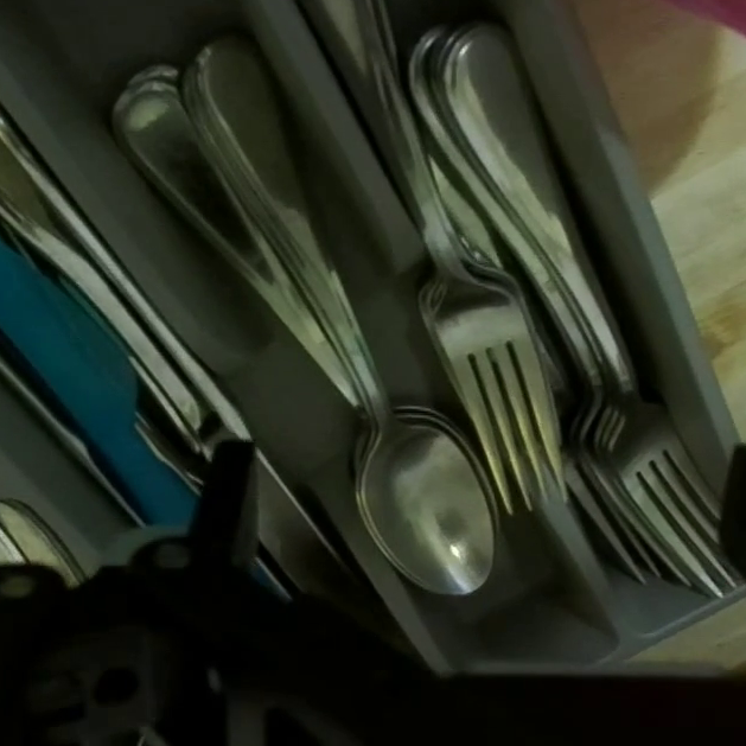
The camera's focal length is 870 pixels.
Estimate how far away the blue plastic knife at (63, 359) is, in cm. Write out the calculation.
Physical size ≈ 2.3 cm
Endpoints: (38, 380), (102, 328)
Apparent size = √((102 - 38)² + (380 - 328)²) = 82 px
Distance from the camera = focal length × physical size / apparent size = 870 × 2.3 / 82 = 24.4 cm
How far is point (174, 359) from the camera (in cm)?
25.9
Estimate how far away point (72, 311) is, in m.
0.245
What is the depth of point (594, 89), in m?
0.216
